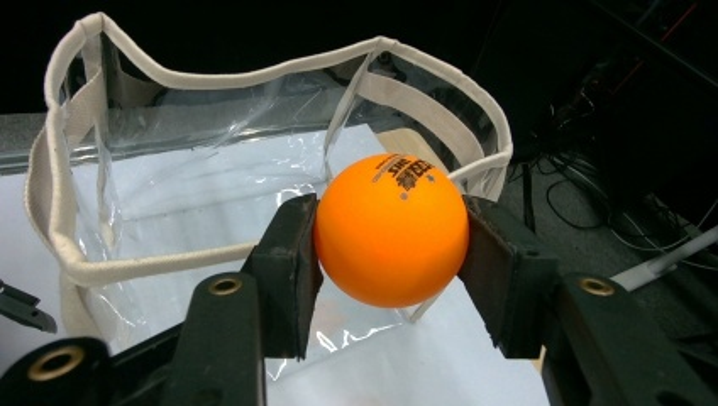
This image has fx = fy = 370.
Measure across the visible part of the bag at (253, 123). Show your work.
Physical span ≈ 27.2 cm
Endpoints: (29, 213), (427, 54)
Apparent span = √((427 − 29)² + (213 − 54)²) = 429 px
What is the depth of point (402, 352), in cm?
34.8
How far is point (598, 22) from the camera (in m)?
0.912
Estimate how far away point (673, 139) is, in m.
1.268
